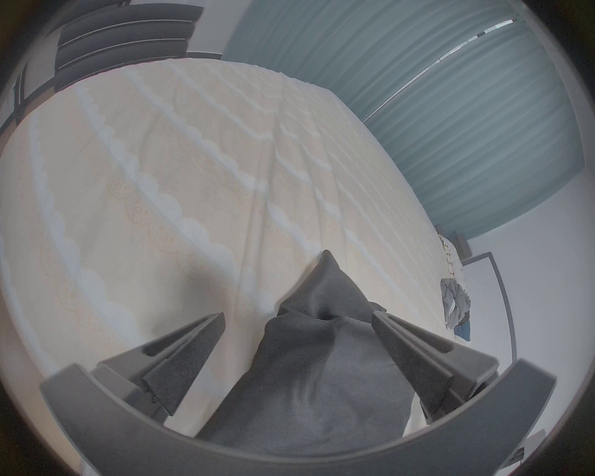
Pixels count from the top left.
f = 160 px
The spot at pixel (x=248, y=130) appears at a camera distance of 17.7 centimeters.
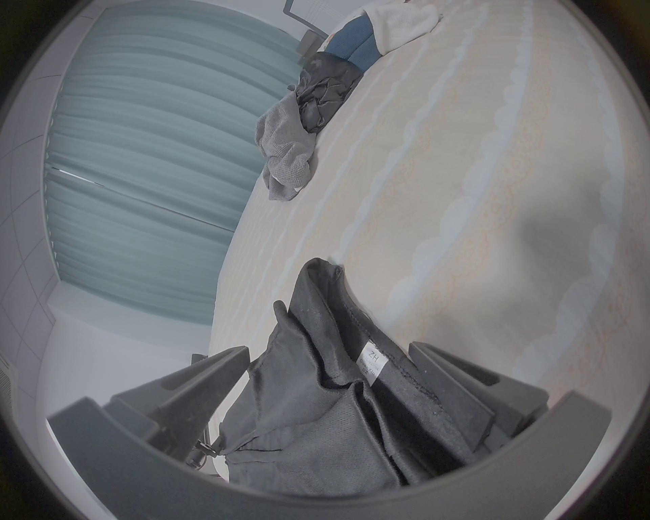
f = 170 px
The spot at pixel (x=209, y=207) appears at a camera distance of 133.7 centimeters.
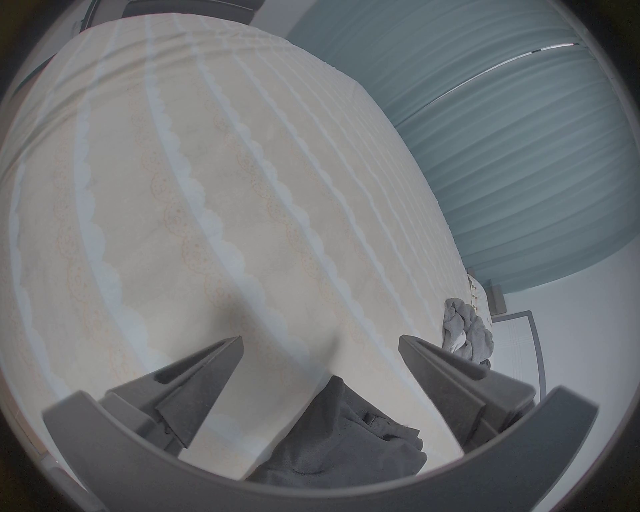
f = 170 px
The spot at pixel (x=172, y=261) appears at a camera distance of 8.9 centimeters.
